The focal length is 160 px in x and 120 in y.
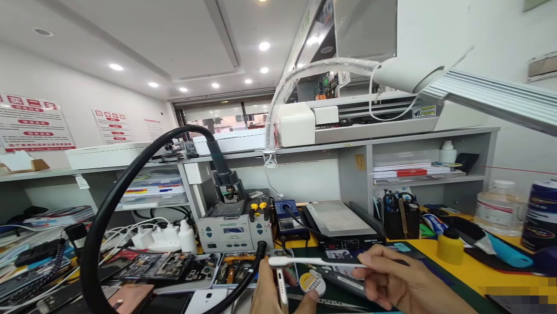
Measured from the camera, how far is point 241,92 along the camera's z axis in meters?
3.837

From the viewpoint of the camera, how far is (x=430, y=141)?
0.568 meters

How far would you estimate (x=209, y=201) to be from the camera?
22.39 inches

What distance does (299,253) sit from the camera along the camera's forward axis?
42.2cm

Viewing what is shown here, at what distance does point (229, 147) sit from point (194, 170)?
13.9 centimetres

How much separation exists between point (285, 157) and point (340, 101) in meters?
0.311

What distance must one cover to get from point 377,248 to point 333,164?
593 millimetres

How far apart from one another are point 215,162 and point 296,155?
1.077 feet

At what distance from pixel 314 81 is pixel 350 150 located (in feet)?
5.673

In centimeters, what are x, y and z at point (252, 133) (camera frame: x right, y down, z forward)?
(-7.7, -8.8, 45.2)

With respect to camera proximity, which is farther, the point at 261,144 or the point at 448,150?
the point at 448,150

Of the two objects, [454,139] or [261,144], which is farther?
[454,139]

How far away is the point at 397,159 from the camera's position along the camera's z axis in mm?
508

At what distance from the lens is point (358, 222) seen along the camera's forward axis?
0.474m

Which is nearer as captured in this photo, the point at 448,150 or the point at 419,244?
the point at 419,244

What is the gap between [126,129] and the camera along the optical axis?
8.800ft

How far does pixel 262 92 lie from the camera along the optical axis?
410.9cm

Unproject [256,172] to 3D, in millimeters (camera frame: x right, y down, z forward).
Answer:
(-100, 90, 698)

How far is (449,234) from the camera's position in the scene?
1.261 feet

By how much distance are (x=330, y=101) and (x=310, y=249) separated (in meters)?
0.528

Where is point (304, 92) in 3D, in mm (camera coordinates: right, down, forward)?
(320, -1071, 2093)
